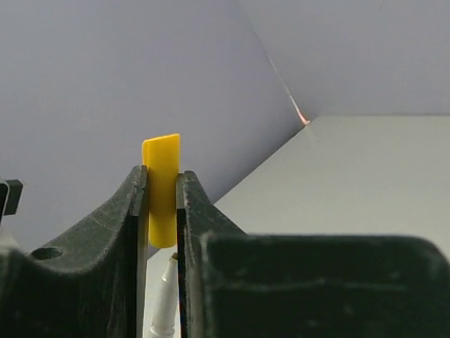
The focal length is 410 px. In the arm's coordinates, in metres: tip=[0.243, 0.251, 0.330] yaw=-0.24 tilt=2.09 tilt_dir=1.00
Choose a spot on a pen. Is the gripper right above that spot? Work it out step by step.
Pen: at (161, 330)
Where the gripper would land: (174, 174)
Gap right in the picture ~ -0.034 m
Gap up in the picture ~ -0.009 m
Picture right, in the arm's axes = (cos(yaw), sin(yaw)) = (cos(-0.24), sin(-0.24)) = (0.971, -0.238)
Picture up, in the arm's axes = (-sin(yaw), cos(yaw)) = (0.238, 0.971)
Move = gap right * picture right + gap up * picture up = -0.034 * (0.971, -0.238) + (-0.009) * (0.238, 0.971) = (-0.035, -0.001) m
Target = tip + move = (0.243, 0.251) + (-0.035, -0.001) = (0.208, 0.250) m
Distance to move = sqrt((-0.035)**2 + (-0.001)**2) = 0.035 m
Lined up (within 0.02 m)? 0.035 >= 0.02, so no
